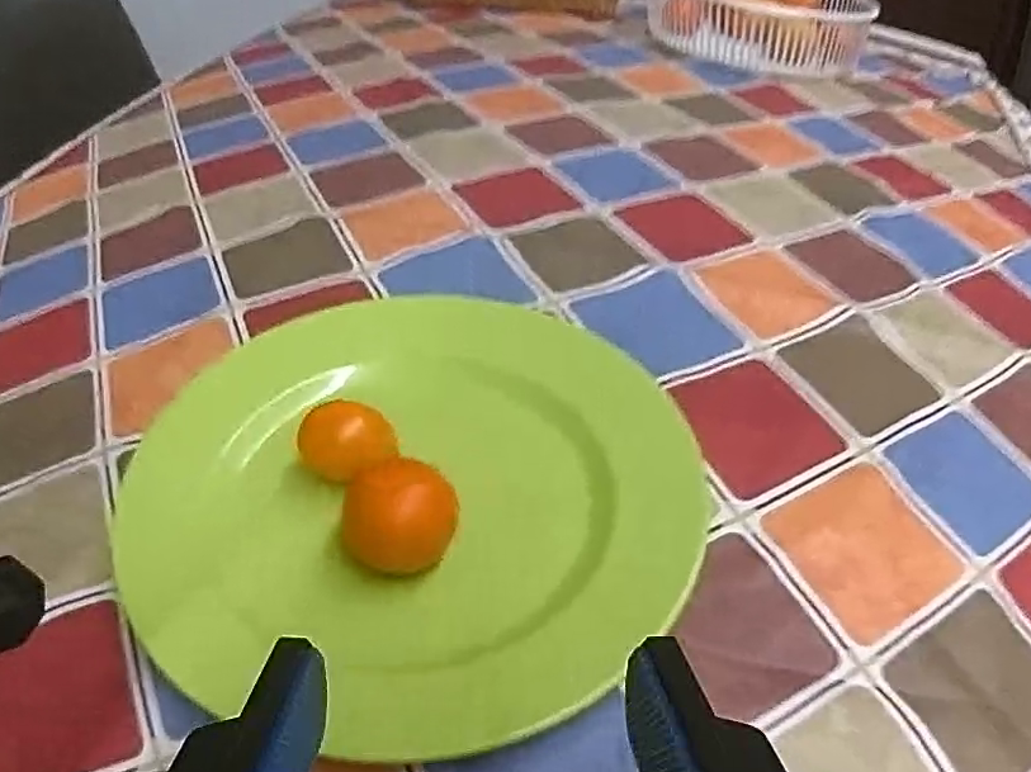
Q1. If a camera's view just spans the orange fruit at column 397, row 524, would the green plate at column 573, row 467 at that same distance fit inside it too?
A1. no

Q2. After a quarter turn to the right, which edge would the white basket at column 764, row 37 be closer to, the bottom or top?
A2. bottom

